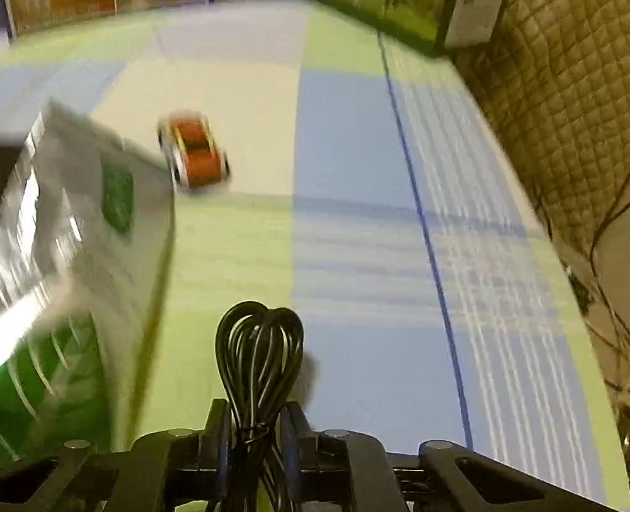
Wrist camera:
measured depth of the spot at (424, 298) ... 23.1 cm.
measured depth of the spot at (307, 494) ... 8.7 cm.
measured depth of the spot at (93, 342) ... 14.7 cm.
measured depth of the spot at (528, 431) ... 18.9 cm.
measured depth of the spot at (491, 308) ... 23.4 cm.
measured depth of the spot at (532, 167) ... 70.3 cm.
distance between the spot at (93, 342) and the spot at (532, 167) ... 72.5 cm.
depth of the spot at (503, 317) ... 23.1 cm.
